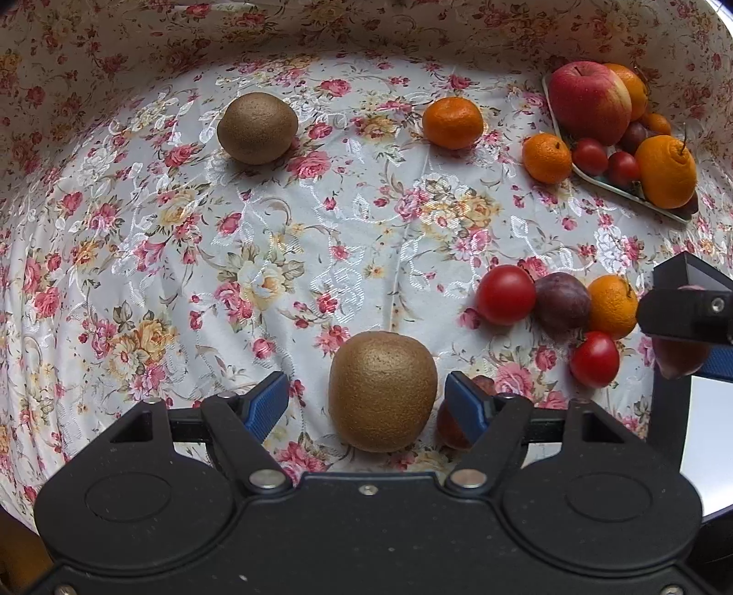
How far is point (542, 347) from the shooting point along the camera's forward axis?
192 mm

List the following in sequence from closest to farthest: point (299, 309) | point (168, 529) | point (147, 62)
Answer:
point (168, 529) < point (299, 309) < point (147, 62)

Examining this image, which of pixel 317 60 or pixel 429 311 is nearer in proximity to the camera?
pixel 429 311

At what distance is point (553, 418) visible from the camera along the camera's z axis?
3.47 inches

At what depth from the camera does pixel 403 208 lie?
211 millimetres

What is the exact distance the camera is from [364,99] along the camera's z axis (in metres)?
0.239

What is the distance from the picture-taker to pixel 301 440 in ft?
0.558

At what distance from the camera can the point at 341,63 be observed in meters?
0.253

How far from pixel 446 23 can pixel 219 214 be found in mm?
269

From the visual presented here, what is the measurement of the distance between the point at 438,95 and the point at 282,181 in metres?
0.150

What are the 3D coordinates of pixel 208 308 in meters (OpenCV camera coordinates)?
(-0.095, 0.006, 0.185)

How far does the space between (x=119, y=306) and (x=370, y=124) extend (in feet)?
0.704

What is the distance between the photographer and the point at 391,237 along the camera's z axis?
0.671 feet

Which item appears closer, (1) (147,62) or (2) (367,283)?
(2) (367,283)

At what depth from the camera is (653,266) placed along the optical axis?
21.7 cm

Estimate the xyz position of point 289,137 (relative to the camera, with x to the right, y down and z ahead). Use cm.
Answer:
(-5.2, -10.4, 20.0)

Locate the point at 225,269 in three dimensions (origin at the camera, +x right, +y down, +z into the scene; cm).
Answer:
(-8.7, -1.7, 19.3)

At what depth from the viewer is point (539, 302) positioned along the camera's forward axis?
182 mm

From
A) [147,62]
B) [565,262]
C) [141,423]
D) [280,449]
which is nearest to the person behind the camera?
[141,423]

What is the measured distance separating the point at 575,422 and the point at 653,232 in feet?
0.890

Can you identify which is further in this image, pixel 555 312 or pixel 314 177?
pixel 314 177

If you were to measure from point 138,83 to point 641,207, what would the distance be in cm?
51.9

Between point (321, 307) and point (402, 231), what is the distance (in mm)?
67
